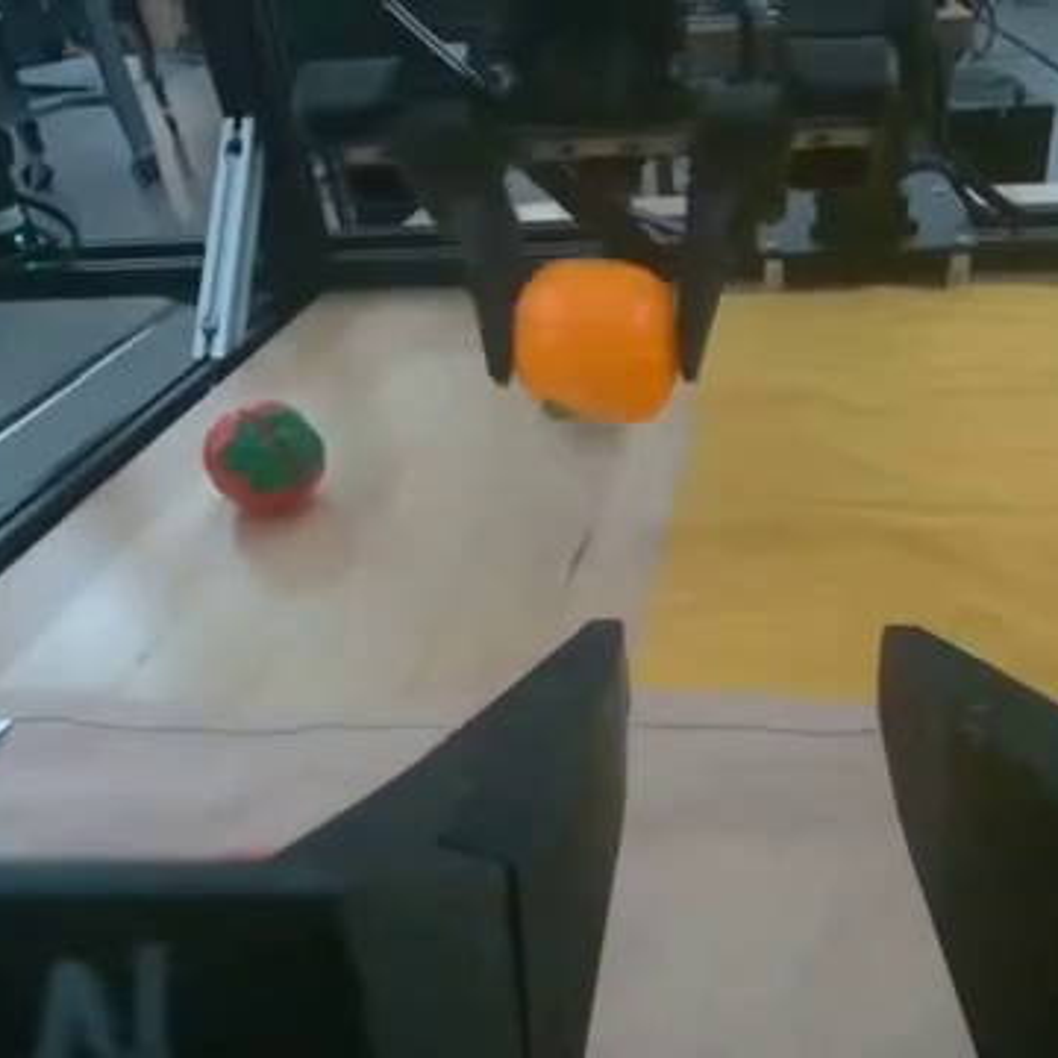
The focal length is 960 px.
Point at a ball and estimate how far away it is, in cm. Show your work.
Pixel: (598, 357)
Edges: (596, 260), (596, 421)
Apparent size = 421 - 260 = 161 px
Physical size ≈ 4.8 cm
Depth = focal length × physical size / apparent size = 960 × 4.8 / 161 = 28.6 cm
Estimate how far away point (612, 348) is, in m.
0.28
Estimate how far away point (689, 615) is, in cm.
31.5
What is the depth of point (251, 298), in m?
0.59
